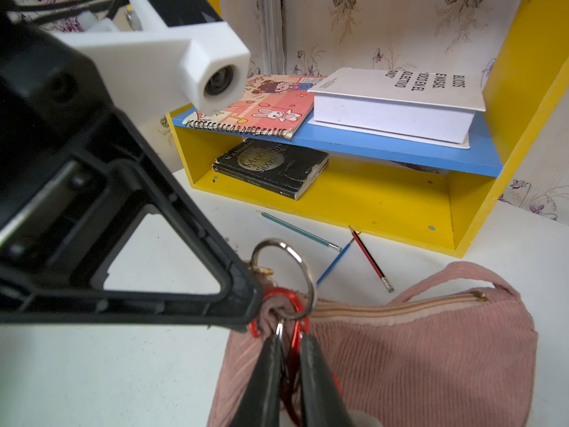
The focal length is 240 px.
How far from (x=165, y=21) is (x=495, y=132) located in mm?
382

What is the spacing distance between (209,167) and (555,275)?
606 millimetres

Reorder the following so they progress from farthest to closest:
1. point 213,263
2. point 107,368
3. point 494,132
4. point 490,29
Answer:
point 490,29 → point 494,132 → point 107,368 → point 213,263

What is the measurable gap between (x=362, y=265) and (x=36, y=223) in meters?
0.349

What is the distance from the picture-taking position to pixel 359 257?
1.190ft

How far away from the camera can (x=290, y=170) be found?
0.493 meters

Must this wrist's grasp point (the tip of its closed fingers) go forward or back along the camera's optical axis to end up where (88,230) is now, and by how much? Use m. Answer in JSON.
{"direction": "back", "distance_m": 0.021}

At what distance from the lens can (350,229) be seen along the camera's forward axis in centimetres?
40.0

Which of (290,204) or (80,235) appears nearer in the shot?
(80,235)

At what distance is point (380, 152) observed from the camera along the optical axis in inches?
12.19

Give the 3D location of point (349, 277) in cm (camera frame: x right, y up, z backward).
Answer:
(9.2, -8.5, -33.9)

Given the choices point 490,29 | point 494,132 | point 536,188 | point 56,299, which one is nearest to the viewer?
point 56,299

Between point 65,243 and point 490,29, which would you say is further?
point 490,29

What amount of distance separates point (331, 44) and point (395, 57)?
164mm

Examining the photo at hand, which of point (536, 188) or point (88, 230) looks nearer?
point (88, 230)

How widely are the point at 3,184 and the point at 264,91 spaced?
47.6 centimetres

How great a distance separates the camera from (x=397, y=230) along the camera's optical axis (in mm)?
385

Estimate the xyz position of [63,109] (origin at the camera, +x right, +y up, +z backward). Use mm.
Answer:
(-58, 25, -62)

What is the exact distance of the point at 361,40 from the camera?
52.8 centimetres

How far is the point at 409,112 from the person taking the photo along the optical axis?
30.6 cm

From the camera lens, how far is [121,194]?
0.080 meters

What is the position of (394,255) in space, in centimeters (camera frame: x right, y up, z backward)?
(16.7, -5.9, -36.2)

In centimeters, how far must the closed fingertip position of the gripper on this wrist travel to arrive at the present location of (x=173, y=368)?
24.2

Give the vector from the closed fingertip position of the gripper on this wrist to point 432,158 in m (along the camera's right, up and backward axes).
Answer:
(0.178, 0.112, -0.193)

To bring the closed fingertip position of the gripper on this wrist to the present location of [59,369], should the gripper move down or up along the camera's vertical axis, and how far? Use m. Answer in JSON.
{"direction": "down", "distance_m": 0.116}

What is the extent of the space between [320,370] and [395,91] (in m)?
0.350

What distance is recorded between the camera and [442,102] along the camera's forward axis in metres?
0.287
